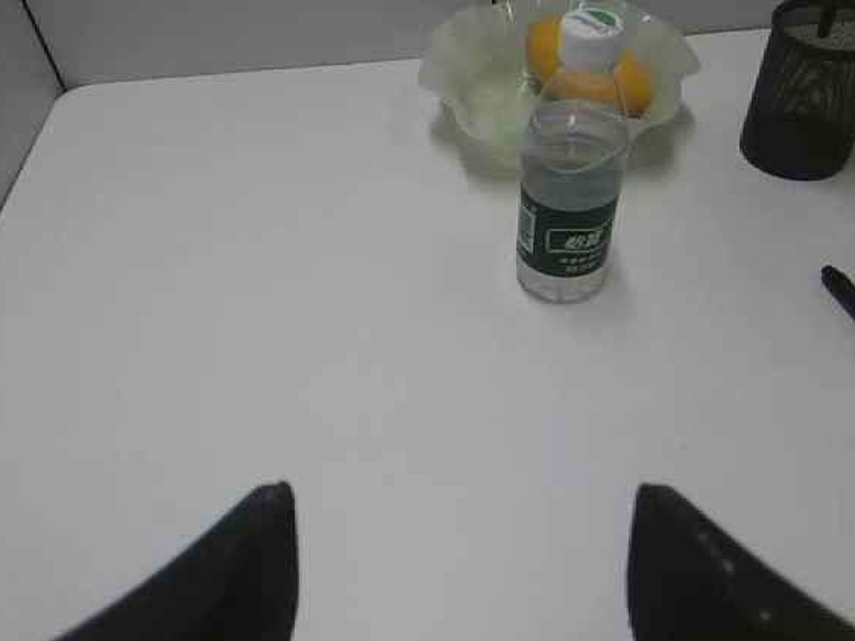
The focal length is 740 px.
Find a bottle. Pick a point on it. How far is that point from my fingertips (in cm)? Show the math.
Where the fingertips would meet: pixel (460, 558), depth ≈ 12.0 cm
Bottle: pixel (576, 135), depth ≈ 39.5 cm
Forward = object depth - fingertip depth = 39.5 - 12.0 = 27.5 cm
Right of the fingertips ≈ 6.7 cm
Down from the fingertips ≈ -14.2 cm
Distance = √(forward² + right² + down²) = √(27.5² + 6.7² + (-14.2)²) = 31.7 cm
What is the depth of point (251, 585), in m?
0.097
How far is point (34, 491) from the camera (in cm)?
40.1
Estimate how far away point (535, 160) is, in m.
0.412
